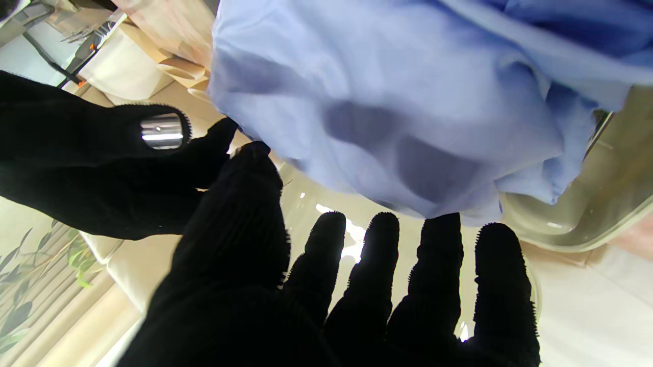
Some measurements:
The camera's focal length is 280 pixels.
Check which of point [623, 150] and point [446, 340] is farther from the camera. point [623, 150]
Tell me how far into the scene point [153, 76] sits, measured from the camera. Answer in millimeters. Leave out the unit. 647
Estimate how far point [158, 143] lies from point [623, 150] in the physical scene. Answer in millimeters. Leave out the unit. 248
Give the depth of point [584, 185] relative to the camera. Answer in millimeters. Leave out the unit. 195
